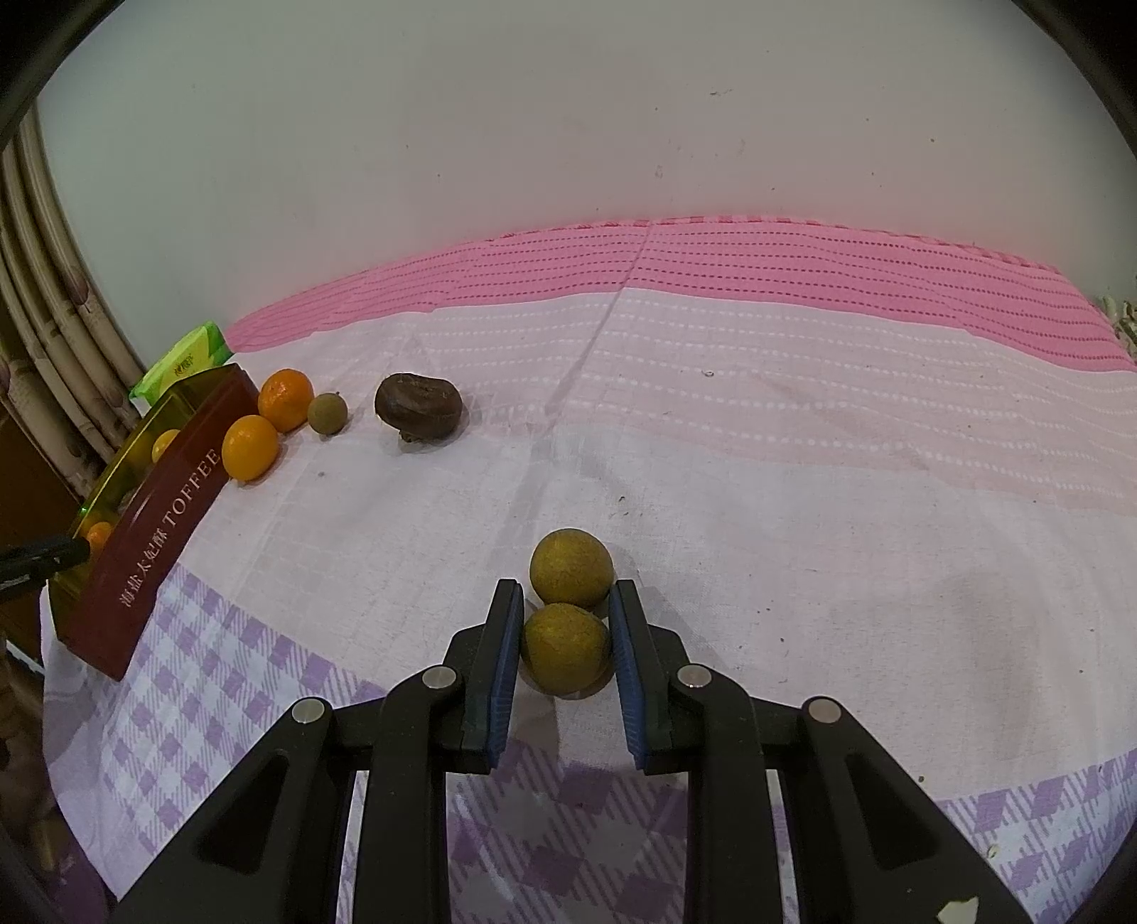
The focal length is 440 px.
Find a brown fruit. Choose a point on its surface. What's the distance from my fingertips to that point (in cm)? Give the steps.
Where the fingertips would meet: at (571, 604), depth ≈ 12.9 cm
Brown fruit: at (424, 409), depth ≈ 18.8 cm
Forward = object depth - fingertip depth = 18.8 - 12.9 = 5.9 cm
Right of the fingertips ≈ -6.5 cm
Down from the fingertips ≈ -7.0 cm
Total distance = √(forward² + right² + down²) = √(5.9² + (-6.5)² + (-7.0)²) = 11.2 cm
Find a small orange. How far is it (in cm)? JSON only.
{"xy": [286, 396], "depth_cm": 22.6}
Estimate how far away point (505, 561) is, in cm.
14.6
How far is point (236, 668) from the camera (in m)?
0.135
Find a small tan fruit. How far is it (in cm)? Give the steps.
Pixel: (570, 569)
Edges: (531, 563), (613, 572)
Span in pixels = √((613 - 531)² + (572 - 563)²) = 82 px
Real span ≈ 2.3 cm
Depth = focal length · real span / span in pixels = 440 · 2.3 / 82 = 12.3 cm
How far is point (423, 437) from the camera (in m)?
0.196
